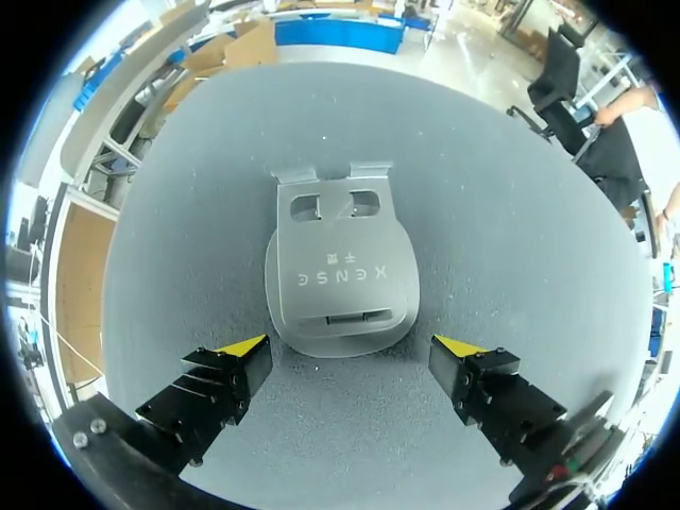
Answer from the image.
At what distance from the camera does the surface at (x=333, y=419) appear, in meters? A rough figure will do. Just the number.
0.11
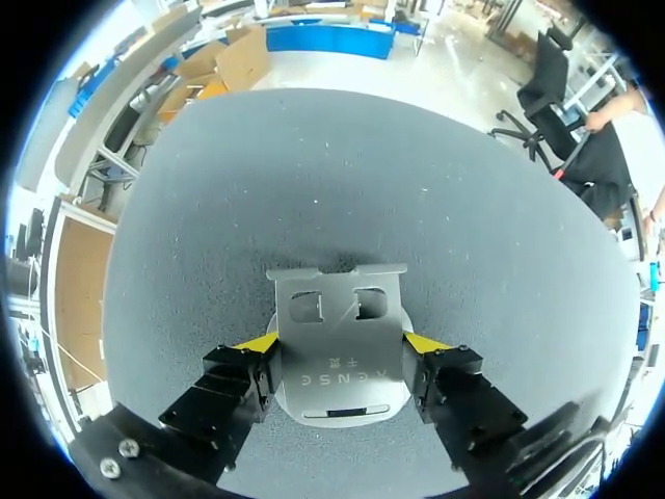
At what distance from the camera does the surface at (x=391, y=110) appear, in meters? A rough figure will do. Just the number.
0.15
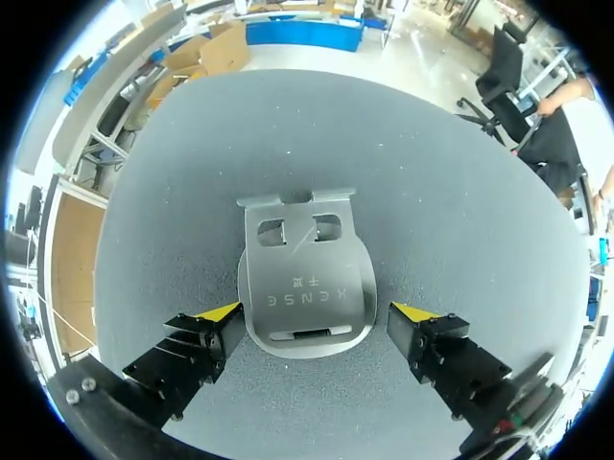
At what distance from the camera does the surface at (x=169, y=119) appear, in meters? A rough figure will do. Just the number.
0.14
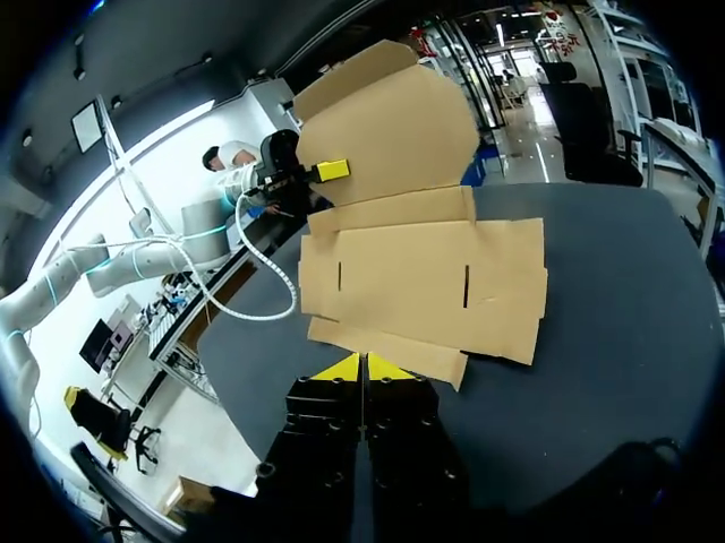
At what distance from the camera does the surface at (x=299, y=183) appear, in meters? A rough figure will do. Just the number.
0.34
